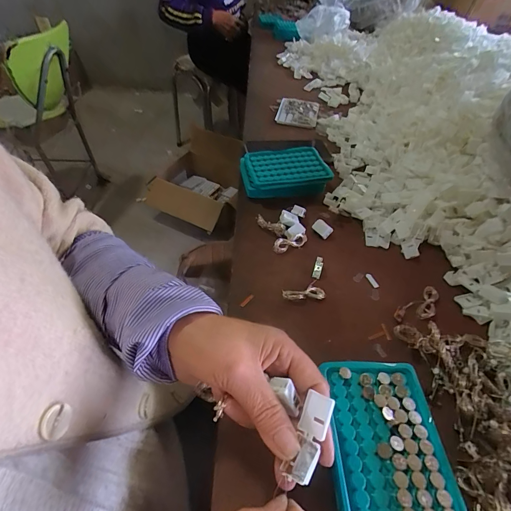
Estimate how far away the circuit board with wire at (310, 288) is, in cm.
40.9
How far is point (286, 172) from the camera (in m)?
0.526
